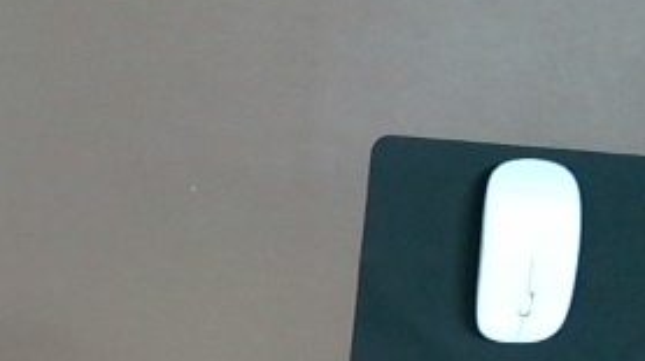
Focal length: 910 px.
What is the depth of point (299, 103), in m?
0.542
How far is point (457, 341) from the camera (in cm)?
56.7
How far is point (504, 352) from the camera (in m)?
0.569
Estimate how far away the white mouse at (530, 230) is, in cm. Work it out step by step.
True span ≈ 11.0 cm
Edges: (523, 341), (536, 159)
Apparent span = sqrt((536 - 523)^2 + (341 - 159)^2) = 182 px
Depth = focal length * true span / apparent span = 910 * 11.0 / 182 = 55.0 cm
